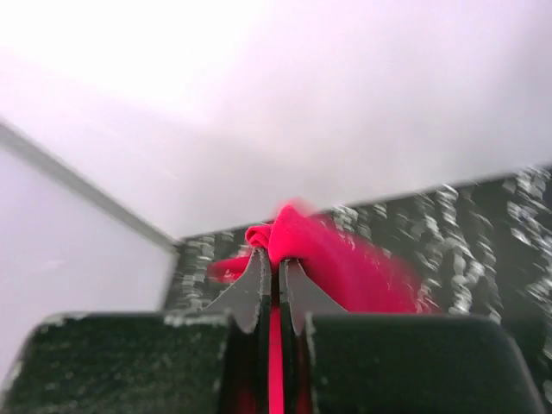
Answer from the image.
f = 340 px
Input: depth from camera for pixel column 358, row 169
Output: approx. 67.5 centimetres
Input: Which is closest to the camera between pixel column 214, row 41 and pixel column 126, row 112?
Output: pixel column 214, row 41
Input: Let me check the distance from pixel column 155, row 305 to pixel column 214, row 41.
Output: approx. 70.5 centimetres
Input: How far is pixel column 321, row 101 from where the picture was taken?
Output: approx. 54.6 centimetres
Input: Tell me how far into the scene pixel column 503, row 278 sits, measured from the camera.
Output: approx. 54.4 centimetres
